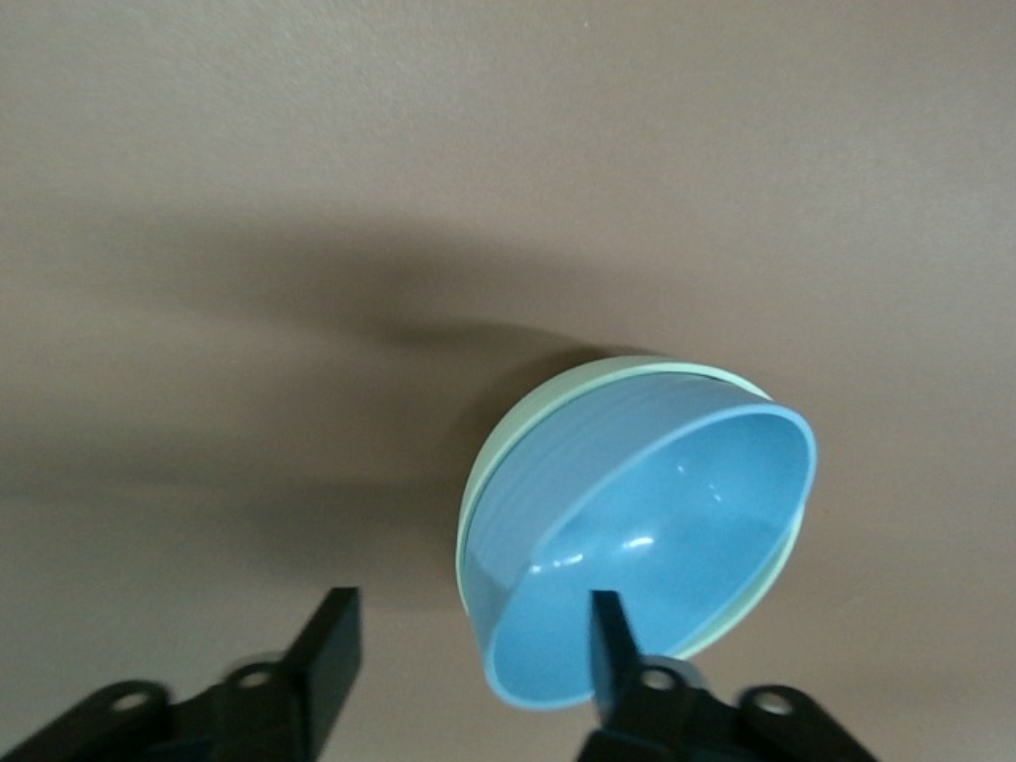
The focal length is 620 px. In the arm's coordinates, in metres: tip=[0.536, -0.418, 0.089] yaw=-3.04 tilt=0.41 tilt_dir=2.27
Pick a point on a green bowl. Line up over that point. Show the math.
Green bowl: pixel (627, 370)
Spot straight below the gripper: (429, 445)
Gap right in the picture ≈ 0.068 m
Gap up in the picture ≈ 0.041 m
Picture right, in the arm's axes = (cos(yaw), sin(yaw)) = (cos(-3.04), sin(-3.04)) = (-0.995, -0.101)
Picture up, in the arm's axes = (-sin(yaw), cos(yaw)) = (0.101, -0.995)
Move = gap right × picture right + gap up × picture up = 0.068 × (-0.995, -0.101) + 0.041 × (0.101, -0.995) = (-0.064, -0.048) m
Target = tip + move = (0.536, -0.418) + (-0.064, -0.048) = (0.472, -0.466) m
Length of the move = √((-0.064)² + (-0.048)²) = 0.080 m
Lined up before moving (within 0.02 m)? 0.080 ≥ 0.02, so no
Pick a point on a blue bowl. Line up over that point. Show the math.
Blue bowl: pixel (667, 538)
Spot straight below the gripper: (429, 445)
Gap right in the picture ≈ 0.091 m
Gap up in the picture ≈ -0.039 m
Picture right, in the arm's axes = (cos(yaw), sin(yaw)) = (cos(-3.04), sin(-3.04)) = (-0.995, -0.101)
Picture up, in the arm's axes = (-sin(yaw), cos(yaw)) = (0.101, -0.995)
Move = gap right × picture right + gap up × picture up = 0.091 × (-0.995, -0.101) + (-0.039) × (0.101, -0.995) = (-0.094, 0.030) m
Target = tip + move = (0.536, -0.418) + (-0.094, 0.030) = (0.442, -0.388) m
Length of the move = √((-0.094)² + 0.030²) = 0.099 m
Lined up before moving (within 0.02 m)? 0.099 ≥ 0.02, so no
